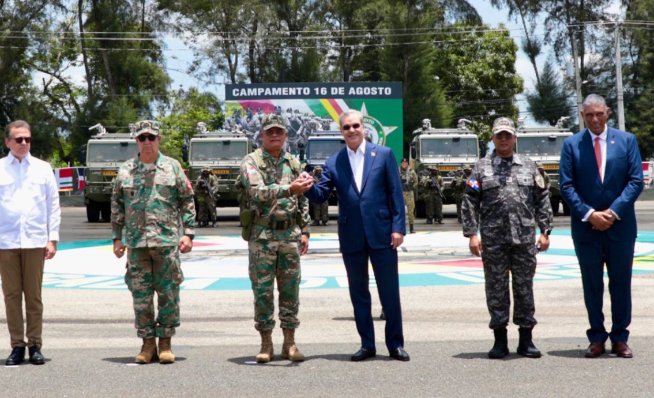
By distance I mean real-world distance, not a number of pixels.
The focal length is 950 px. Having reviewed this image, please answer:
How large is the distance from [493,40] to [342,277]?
4861cm

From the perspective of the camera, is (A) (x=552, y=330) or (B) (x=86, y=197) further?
(B) (x=86, y=197)

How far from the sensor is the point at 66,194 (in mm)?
46844

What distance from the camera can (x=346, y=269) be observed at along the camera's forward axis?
22.9 feet

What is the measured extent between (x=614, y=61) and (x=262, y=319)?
5223 centimetres

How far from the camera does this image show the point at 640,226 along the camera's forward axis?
72.5 feet

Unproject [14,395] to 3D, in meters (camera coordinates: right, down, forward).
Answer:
(-1.90, 1.20, 5.79)

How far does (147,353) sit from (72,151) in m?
49.5

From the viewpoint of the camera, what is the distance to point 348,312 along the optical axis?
9.44m

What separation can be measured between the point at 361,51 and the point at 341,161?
5268cm

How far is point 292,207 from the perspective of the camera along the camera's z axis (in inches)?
269

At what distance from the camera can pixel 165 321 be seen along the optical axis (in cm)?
691

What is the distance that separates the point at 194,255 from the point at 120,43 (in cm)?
4036

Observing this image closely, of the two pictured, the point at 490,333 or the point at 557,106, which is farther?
the point at 557,106

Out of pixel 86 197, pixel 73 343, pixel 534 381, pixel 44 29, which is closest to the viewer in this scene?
pixel 534 381

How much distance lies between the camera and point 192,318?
9234 millimetres

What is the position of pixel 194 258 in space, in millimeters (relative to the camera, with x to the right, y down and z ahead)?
(-2188, 977, 15750)

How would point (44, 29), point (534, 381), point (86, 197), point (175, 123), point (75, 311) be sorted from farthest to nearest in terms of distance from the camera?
1. point (175, 123)
2. point (44, 29)
3. point (86, 197)
4. point (75, 311)
5. point (534, 381)

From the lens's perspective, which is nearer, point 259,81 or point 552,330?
point 552,330

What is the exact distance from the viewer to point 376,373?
634 centimetres

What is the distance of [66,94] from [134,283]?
2123 inches

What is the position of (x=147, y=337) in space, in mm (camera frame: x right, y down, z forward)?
(-1300, 1004, 6895)

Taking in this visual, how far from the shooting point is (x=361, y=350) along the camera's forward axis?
6.83 m
